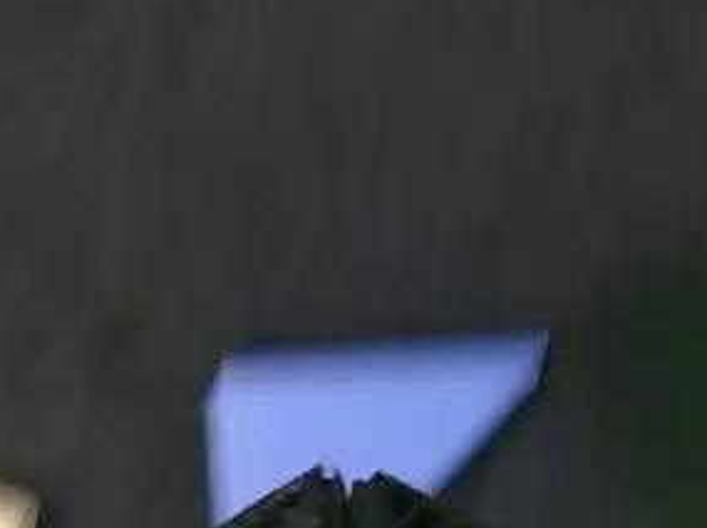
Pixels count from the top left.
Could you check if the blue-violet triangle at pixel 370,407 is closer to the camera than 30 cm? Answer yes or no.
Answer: Yes.
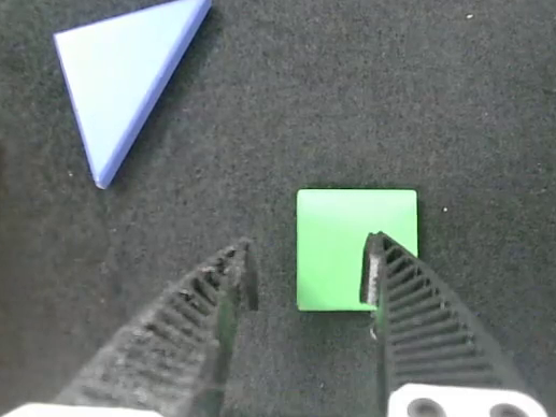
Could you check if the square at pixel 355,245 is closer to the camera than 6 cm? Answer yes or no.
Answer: No.
